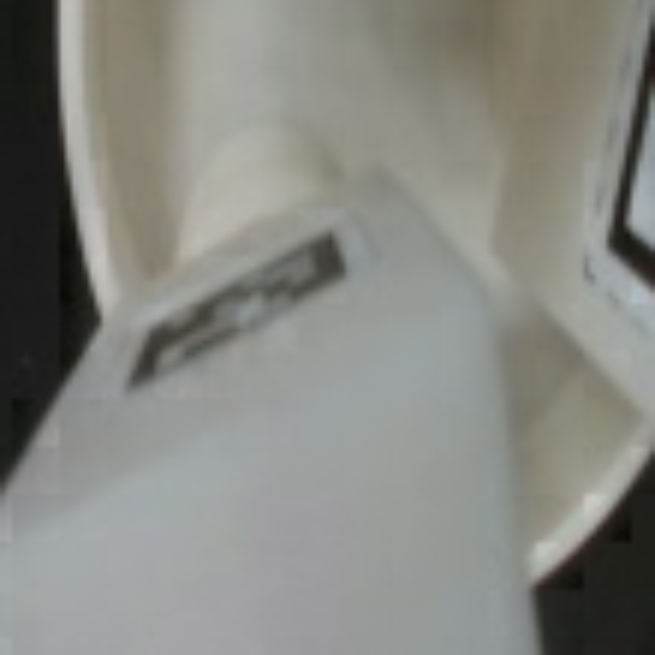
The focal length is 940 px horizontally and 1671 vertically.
Prompt: Between the point at pixel (181, 20) and the spot at (628, 610), which is at greater depth?
Response: The spot at (628, 610)

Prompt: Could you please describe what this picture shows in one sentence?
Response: A blurry close-up shows a pale grey angled part with a dark, patterned rectangular marking in front of a cream-coloured object with a curved rim, against a dark background.

Prompt: I'd like to know which is nearer the camera: the spot at (8, 32) or the spot at (133, 318).
Response: The spot at (133, 318)

Prompt: I'd like the distance from the camera to the spot at (467, 532).
Response: 61 mm

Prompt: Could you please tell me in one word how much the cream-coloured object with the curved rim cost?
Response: Unknown

